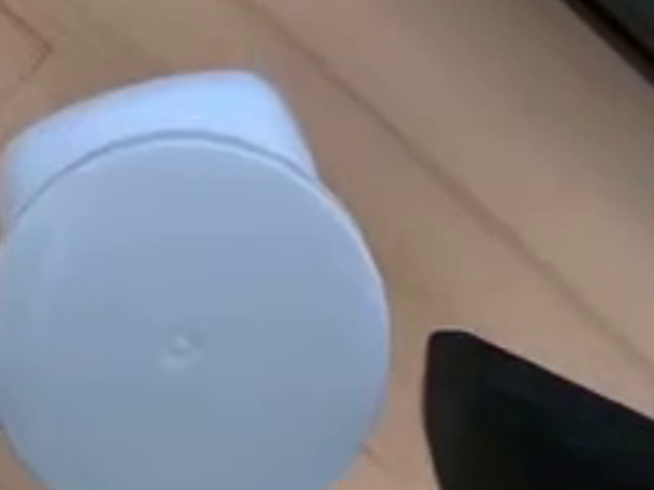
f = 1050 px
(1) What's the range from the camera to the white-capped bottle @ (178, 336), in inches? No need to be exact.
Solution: It's about 4 in away.
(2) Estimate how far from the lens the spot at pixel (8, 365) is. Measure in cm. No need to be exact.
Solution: Approximately 10 cm.
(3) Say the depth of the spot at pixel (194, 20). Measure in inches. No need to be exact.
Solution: I'd estimate 7 in.
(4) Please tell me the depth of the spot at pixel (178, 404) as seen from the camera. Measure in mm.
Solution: 100 mm, roughly.
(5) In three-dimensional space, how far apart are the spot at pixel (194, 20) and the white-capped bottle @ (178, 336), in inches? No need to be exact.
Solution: Estimated: 4 in.
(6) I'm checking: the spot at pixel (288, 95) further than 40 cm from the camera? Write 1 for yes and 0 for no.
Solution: 0
